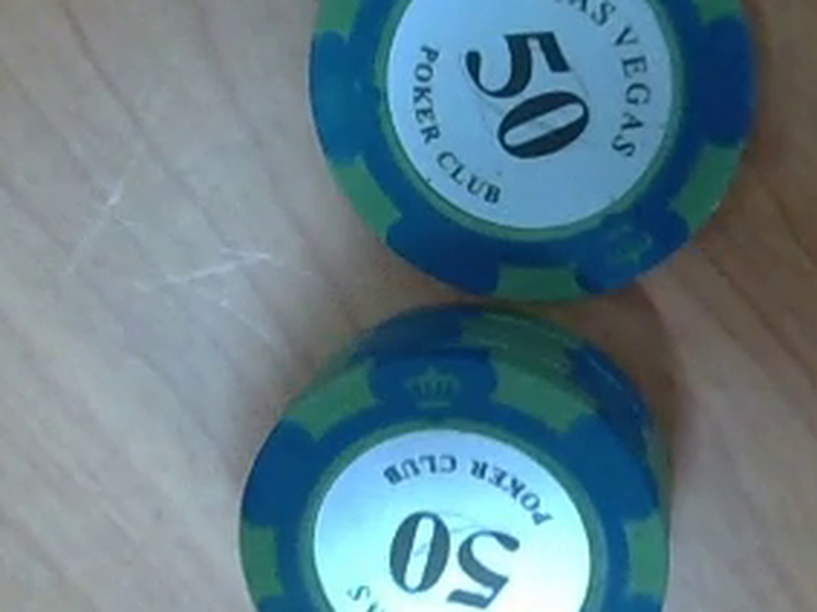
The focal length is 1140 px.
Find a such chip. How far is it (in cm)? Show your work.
Pixel: (451, 538)
Opposite edges: (241, 525), (665, 525)
Size in pixels = 665 - 241 = 424 px
Physical size: about 3.9 cm
Distance = focal length * physical size / size in pixels = 1140 * 3.9 / 424 = 10.5 cm
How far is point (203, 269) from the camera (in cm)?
11.1
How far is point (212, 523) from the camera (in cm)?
11.9
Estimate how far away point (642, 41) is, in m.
0.098
